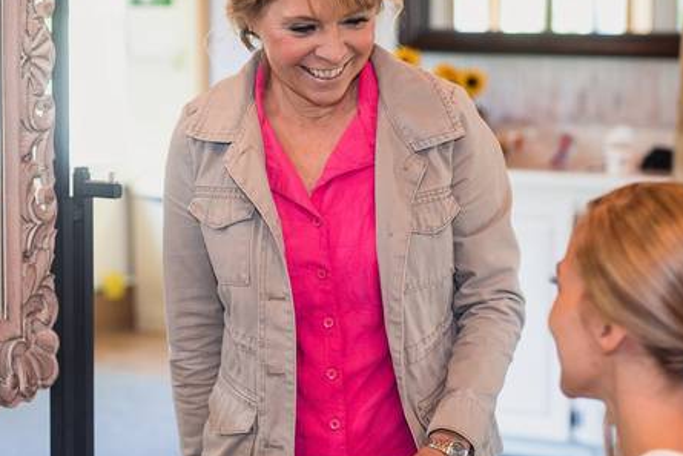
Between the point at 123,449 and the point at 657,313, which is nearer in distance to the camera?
the point at 657,313

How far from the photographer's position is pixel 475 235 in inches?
72.6

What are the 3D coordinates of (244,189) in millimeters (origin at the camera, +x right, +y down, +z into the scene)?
(-117, -46, 1784)

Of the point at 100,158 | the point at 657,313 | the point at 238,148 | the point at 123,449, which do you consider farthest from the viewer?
the point at 100,158

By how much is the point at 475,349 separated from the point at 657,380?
52 cm

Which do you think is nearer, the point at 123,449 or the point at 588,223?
the point at 588,223

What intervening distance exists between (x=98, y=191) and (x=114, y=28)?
4460 mm

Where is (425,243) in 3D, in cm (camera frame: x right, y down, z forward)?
(10, 2, 179)

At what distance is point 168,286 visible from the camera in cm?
188

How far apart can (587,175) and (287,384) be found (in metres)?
2.76

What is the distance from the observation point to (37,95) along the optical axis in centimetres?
183

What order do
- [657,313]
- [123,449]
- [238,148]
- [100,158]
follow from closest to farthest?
[657,313], [238,148], [123,449], [100,158]

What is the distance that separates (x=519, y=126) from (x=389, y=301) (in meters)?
3.20

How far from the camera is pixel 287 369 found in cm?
179

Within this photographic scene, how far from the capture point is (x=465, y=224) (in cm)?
184

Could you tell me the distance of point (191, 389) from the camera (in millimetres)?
1910

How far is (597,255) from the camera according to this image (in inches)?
52.0

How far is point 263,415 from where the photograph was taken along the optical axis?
180cm

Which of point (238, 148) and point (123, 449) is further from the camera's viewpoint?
point (123, 449)

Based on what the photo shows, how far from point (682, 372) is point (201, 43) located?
4541mm

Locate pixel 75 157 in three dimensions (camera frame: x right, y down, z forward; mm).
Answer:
(-1082, -288, 6022)

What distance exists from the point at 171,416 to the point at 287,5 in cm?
337

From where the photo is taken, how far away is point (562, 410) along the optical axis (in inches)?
174
